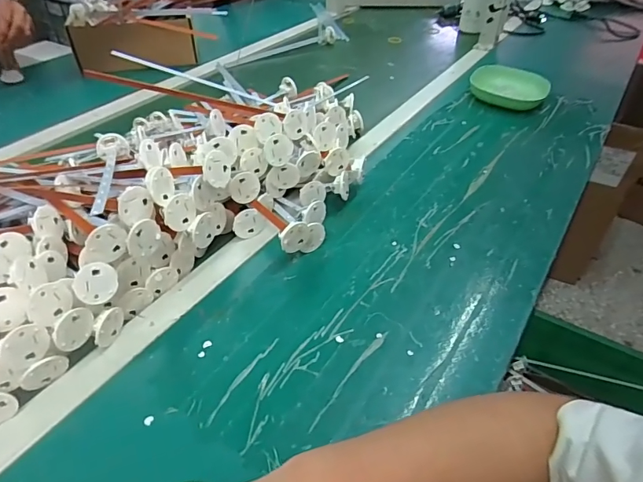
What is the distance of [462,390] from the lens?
0.418 m

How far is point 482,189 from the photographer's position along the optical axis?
0.636 metres

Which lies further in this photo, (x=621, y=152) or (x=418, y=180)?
(x=621, y=152)

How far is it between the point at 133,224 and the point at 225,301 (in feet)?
0.410

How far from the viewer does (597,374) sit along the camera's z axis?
37.73 inches

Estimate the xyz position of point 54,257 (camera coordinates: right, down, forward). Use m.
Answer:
(-0.263, 0.017, 0.438)

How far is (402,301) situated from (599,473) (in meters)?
0.239

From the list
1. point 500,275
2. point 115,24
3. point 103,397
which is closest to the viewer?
point 103,397

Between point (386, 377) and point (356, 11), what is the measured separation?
1.068m

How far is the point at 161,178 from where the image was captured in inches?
17.60

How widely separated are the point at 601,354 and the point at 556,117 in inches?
19.64

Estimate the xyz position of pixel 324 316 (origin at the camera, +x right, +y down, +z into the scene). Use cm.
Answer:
(0.3, 8.1, 47.3)

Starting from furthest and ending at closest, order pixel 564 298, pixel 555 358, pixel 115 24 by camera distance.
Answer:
1. pixel 564 298
2. pixel 555 358
3. pixel 115 24

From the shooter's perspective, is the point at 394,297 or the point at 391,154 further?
the point at 391,154

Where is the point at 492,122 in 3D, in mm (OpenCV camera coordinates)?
(294, -204, 765)

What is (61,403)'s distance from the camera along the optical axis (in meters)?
0.391

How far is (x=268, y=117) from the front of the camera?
547 millimetres

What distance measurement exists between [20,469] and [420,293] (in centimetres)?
39.9

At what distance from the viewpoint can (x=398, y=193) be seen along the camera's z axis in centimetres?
62.6

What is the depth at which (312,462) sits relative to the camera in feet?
0.936

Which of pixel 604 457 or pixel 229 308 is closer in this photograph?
pixel 604 457

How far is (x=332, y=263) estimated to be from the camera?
53.0cm

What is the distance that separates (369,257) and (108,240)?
0.934 ft
